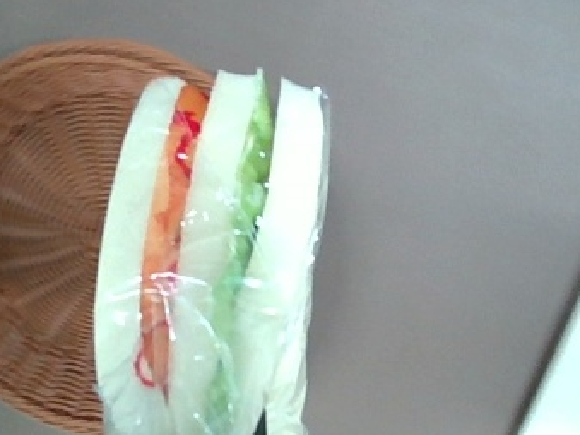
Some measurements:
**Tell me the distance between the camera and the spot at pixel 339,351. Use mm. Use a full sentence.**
Seen from the camera, the spot at pixel 339,351 lies at a depth of 535 millimetres.

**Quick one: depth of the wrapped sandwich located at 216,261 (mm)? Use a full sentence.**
The camera sees the wrapped sandwich located at 216,261 at a depth of 147 millimetres.

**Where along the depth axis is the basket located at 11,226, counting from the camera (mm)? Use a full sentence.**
From the lens, the basket located at 11,226 is about 507 millimetres away.

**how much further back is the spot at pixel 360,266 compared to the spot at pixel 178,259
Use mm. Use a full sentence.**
The distance from the camera to the spot at pixel 360,266 exceeds that to the spot at pixel 178,259 by 370 millimetres.

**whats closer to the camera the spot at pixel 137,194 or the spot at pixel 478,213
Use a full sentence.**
When the spot at pixel 137,194 and the spot at pixel 478,213 are compared by distance to the camera, the closer is the spot at pixel 137,194.

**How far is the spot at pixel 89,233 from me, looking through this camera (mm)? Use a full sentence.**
The spot at pixel 89,233 appears at a camera distance of 504 millimetres.

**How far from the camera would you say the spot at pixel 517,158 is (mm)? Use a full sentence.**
The spot at pixel 517,158 is at a depth of 490 millimetres.

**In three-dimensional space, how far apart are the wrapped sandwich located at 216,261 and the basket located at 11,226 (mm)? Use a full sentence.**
The straight-line distance between the wrapped sandwich located at 216,261 and the basket located at 11,226 is 412 millimetres.

